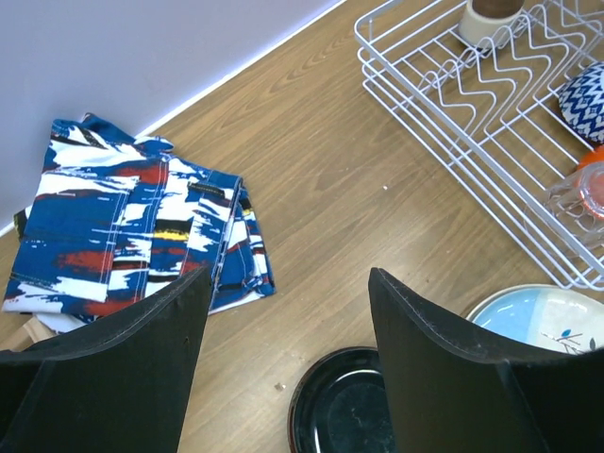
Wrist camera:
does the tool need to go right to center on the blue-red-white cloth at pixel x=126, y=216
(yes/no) No
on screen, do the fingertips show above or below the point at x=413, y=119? Below
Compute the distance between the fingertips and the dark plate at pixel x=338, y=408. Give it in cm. Approx. 29.0 cm
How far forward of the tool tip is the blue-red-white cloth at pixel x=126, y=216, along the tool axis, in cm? Approx. 21.4 cm
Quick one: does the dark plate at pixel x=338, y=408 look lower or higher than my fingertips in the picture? Lower
